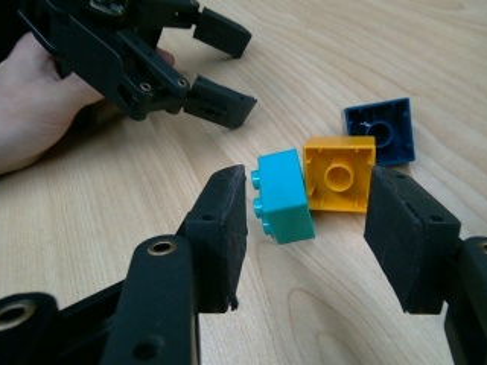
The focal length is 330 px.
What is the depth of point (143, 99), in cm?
16.3
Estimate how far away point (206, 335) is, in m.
0.144
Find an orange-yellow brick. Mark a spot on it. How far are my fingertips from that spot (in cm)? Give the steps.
Where the fingertips would meet: pixel (306, 207), depth ≈ 11.2 cm
Orange-yellow brick: pixel (338, 155), depth ≈ 15.1 cm
Forward = object depth − fingertip depth = 15.1 − 11.2 = 3.9 cm
Right of the fingertips ≈ 1.8 cm
Down from the fingertips ≈ -2.1 cm
Straight-line distance = √(forward² + right² + down²) = √(3.9² + 1.8² + (-2.1)²) = 4.8 cm
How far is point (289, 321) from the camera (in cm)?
14.0
